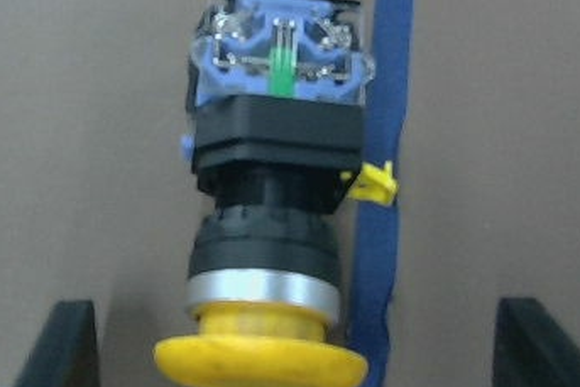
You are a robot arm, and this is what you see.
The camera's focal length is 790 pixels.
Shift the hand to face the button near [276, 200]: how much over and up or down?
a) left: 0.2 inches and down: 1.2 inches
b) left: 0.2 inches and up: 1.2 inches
b) left: 0.2 inches and up: 1.2 inches
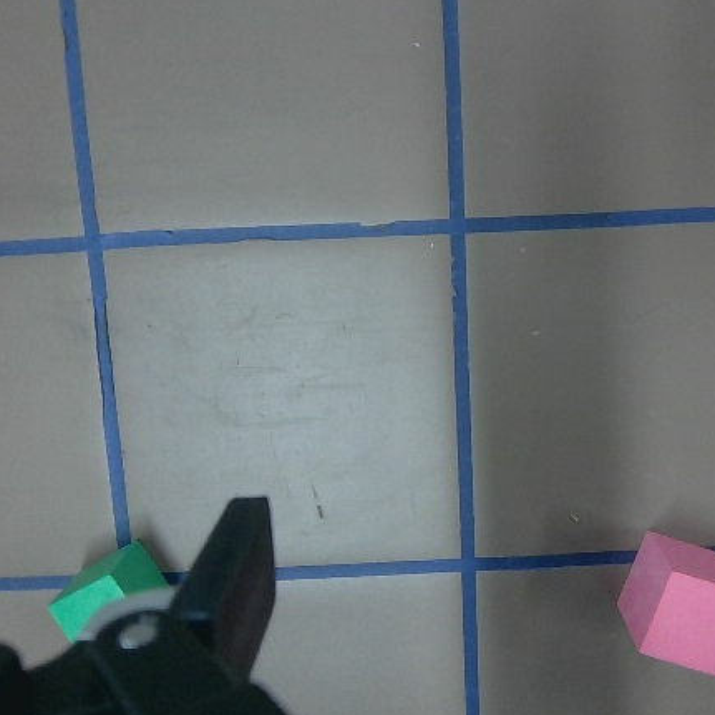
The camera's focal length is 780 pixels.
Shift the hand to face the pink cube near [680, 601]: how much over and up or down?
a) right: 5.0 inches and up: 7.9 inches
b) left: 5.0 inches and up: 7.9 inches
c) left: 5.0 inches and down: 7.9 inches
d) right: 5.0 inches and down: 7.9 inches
d) right: 5.0 inches and down: 7.9 inches
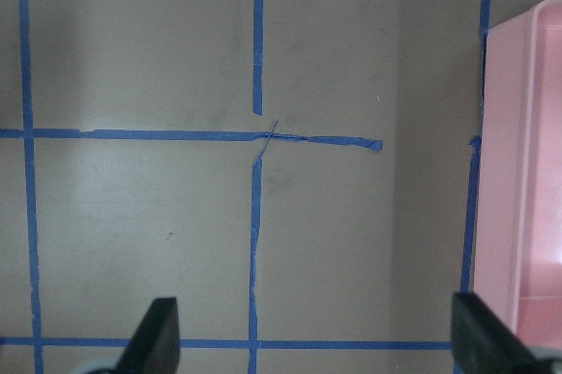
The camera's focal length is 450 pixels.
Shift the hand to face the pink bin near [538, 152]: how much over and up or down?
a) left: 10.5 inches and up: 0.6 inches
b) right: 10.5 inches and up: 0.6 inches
b) right: 10.5 inches and up: 0.6 inches
